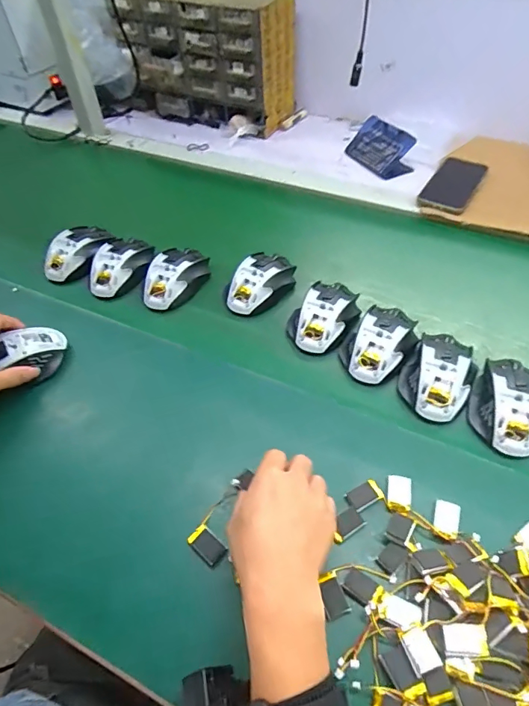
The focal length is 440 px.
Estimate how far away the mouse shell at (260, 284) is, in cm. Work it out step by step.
Endpoints: (228, 284), (295, 284)
Real size ≈ 9.1 cm
Size in pixels = 295 - 228 = 67 px
Distance from the camera = focal length * real size / size in pixels = 440 * 9.1 / 67 = 59.8 cm
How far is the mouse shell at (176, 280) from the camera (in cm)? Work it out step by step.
Endpoints: (144, 277), (209, 277)
Real size ≈ 9.1 cm
Size in pixels = 209 - 144 = 65 px
Distance from the camera = focal length * real size / size in pixels = 440 * 9.1 / 65 = 61.6 cm
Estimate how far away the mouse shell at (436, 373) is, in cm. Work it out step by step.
Endpoints: (459, 342), (417, 416)
Real size ≈ 9.5 cm
Size in pixels = sqrt((459 - 417)^2 + (416 - 342)^2) = 85 px
Distance from the camera = focal length * real size / size in pixels = 440 * 9.5 / 85 = 49.2 cm
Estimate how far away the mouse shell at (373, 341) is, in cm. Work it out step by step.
Endpoints: (401, 310), (352, 379)
Real size ≈ 10.1 cm
Size in pixels = sqrt((401 - 352)^2 + (379 - 310)^2) = 85 px
Distance from the camera = focal length * real size / size in pixels = 440 * 10.1 / 85 = 52.3 cm
